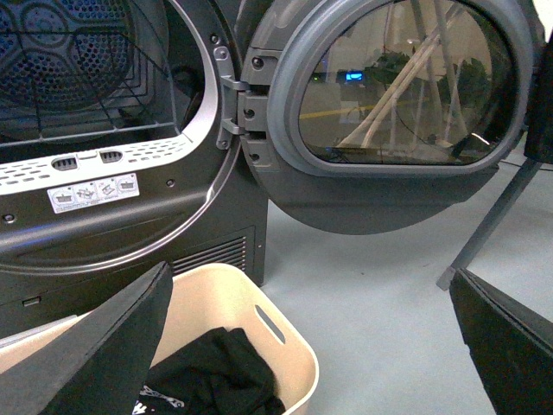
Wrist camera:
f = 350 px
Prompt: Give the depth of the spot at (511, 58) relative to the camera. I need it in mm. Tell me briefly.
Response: The camera is separated from the spot at (511, 58) by 498 mm.

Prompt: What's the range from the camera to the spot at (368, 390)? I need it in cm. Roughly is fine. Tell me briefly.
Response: Looking through the camera, the spot at (368, 390) is about 57 cm away.

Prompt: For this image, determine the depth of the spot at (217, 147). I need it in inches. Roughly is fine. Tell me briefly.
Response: The spot at (217, 147) sits 22 in from the camera.

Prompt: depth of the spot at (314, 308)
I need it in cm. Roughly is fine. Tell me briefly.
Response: The estimated depth of the spot at (314, 308) from the camera is 75 cm.

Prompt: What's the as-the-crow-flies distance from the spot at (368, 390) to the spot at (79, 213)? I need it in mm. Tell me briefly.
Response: From the spot at (368, 390) to the spot at (79, 213) it is 536 mm.

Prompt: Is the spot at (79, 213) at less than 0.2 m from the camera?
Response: no

